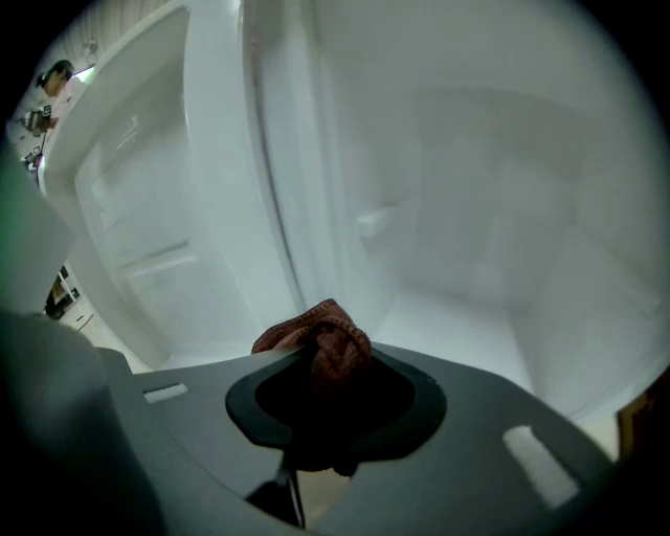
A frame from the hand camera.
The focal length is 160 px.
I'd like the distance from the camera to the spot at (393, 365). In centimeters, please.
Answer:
About 7 cm
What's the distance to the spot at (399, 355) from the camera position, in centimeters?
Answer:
About 7 cm
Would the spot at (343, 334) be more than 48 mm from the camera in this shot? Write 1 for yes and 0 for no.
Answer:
1
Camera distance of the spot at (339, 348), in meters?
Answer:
About 0.09 m
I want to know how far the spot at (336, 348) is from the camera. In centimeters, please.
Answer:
About 9 cm
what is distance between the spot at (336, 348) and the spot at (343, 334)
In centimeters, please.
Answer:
About 1 cm
